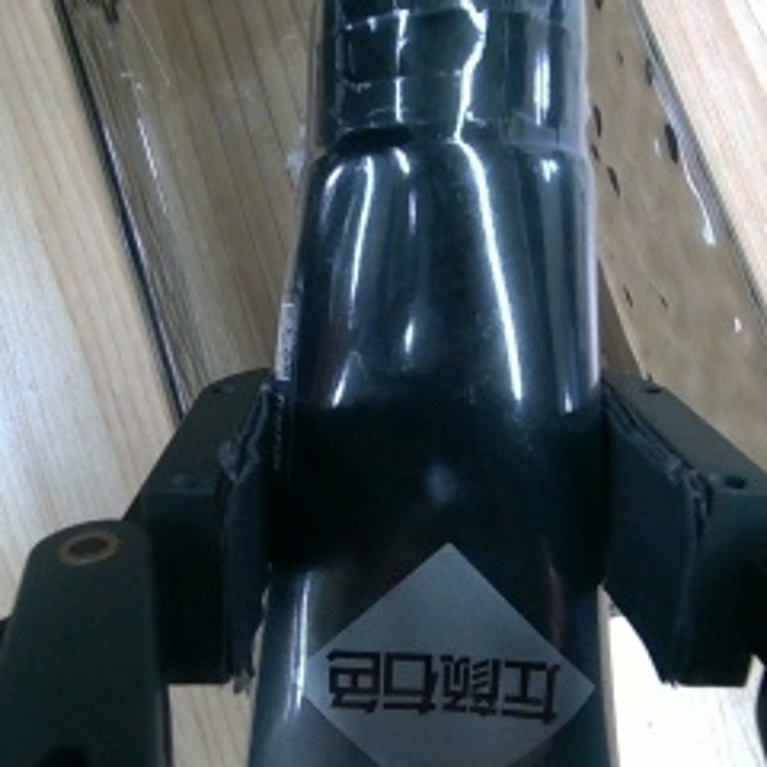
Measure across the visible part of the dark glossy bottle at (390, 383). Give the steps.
Physical span ≈ 4.1 cm
Edges: (276, 383), (596, 383)
Span in the image = 596 − 276 = 320 px
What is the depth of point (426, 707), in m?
0.080
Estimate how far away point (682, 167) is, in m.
0.191
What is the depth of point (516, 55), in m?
0.085
